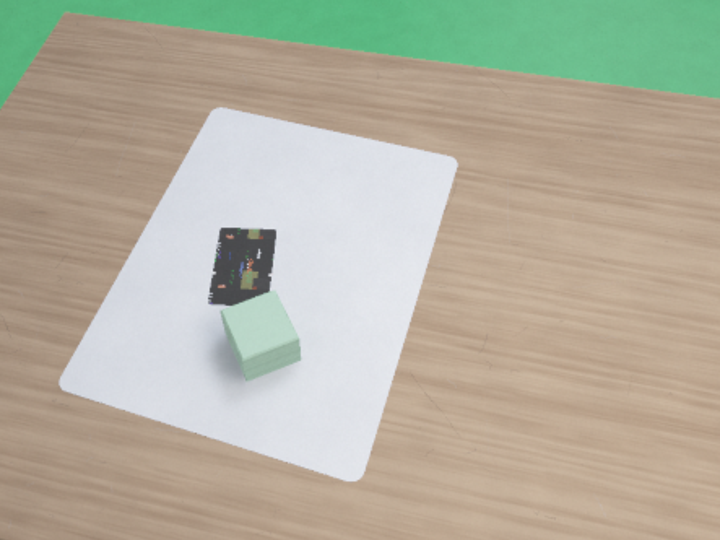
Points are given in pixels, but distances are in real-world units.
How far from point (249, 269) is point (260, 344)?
11 centimetres.
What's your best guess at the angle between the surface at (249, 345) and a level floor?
1°.
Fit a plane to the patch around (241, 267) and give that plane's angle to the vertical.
90°.
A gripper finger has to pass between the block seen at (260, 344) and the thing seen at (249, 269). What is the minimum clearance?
1 centimetre.
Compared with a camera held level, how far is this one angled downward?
55°.
